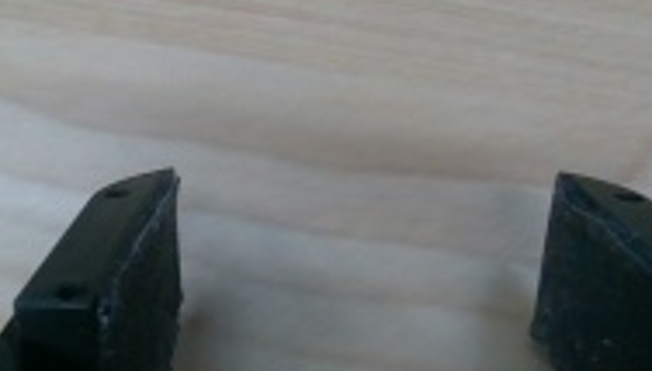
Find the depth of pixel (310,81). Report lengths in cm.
~13.1 cm
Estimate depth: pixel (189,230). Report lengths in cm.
~11.7 cm
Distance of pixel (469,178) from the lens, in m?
~0.122 m
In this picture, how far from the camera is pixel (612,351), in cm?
~7.9 cm
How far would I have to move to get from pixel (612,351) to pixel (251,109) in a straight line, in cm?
~7.1 cm
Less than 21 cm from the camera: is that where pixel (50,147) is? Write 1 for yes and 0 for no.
1
